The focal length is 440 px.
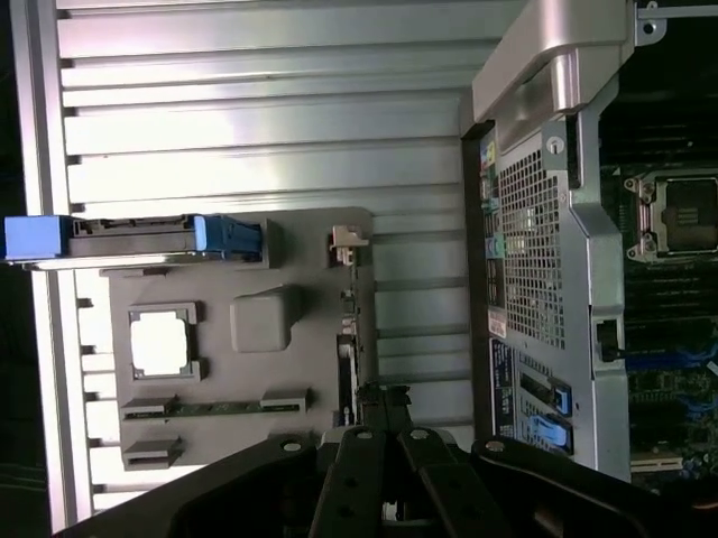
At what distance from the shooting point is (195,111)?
1.207ft

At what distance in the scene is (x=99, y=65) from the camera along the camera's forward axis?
1.208ft

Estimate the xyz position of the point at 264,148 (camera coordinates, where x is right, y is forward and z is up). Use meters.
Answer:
(-0.078, 0.369, 0.105)

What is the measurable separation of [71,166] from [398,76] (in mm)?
286

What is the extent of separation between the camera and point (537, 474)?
0.092m

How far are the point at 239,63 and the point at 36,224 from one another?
0.742 ft

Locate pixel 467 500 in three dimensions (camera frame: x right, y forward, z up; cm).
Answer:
(2.0, 7.9, -4.1)

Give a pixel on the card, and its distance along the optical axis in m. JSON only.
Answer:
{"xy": [350, 326], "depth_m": 0.294}

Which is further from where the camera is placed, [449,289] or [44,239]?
[449,289]

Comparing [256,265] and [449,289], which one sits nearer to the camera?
[256,265]

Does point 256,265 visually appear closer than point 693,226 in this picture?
Yes

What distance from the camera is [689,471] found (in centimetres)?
35.7

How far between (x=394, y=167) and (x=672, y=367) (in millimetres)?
281

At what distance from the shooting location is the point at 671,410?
1.181 feet

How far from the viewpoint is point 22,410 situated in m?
1.202

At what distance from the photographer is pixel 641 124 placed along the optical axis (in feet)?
1.145

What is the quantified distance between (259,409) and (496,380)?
0.192 metres

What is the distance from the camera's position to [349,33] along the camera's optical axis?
365mm
